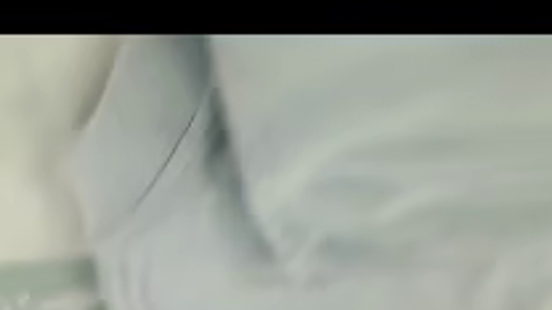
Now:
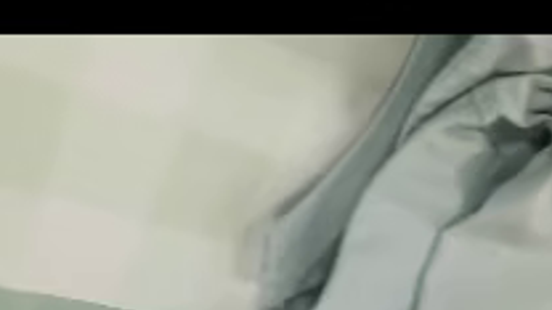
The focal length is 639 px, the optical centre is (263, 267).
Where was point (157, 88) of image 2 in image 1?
out of view
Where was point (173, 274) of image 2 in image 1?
[2, 196]
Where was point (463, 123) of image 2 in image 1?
out of view
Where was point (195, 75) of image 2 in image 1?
out of view
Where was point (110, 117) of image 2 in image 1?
out of view
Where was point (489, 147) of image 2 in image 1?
out of view
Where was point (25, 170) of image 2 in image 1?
out of view
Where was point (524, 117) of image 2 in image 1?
out of view
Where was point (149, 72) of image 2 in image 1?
out of view
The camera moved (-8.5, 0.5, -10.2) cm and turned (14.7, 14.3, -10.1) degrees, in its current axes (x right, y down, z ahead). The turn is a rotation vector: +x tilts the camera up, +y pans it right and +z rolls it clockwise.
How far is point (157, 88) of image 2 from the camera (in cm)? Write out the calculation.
Same point in image 1: out of view, so can't triangulate
Depth by eye: about 23.2 cm
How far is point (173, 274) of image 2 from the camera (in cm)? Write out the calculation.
Same point in image 1: (2, 196)
Lens distortion: small
With the camera's turn undone = (2, 196) rotated by (-14.7, -14.3, 10.1) degrees = (-203, 296)
Disparity in x = -203 - 173 = -376 px
Pixels from centre = -203 - 263 = -466 px
Depth = (focal length * move right - pixels from centre * move ahead) / disparity = (639 * (-8.5) - (-466) * (-10.2)) / (-376) = (-5431.5 - 4753.2) / (-376) = -10184.7 / (-376) = 27.1 cm
